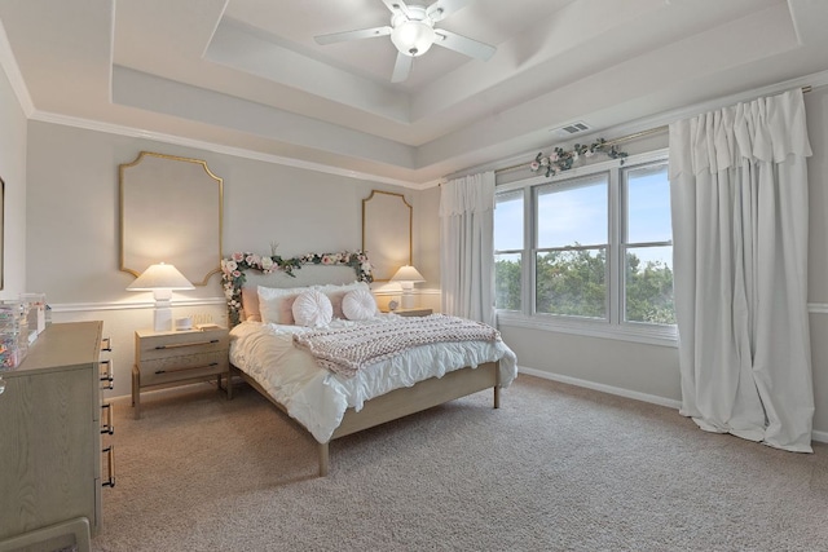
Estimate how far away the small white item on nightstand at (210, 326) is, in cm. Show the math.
Opposite edges: (196, 328), (221, 326)
Actual size: about 23.6 cm
Size in pixels = sqrt((221 - 196)^2 + (328 - 326)^2) = 25 px
Focal length: about 380 px
Depth = focal length * actual size / size in pixels = 380 * 23.6 / 25 = 358.7 cm
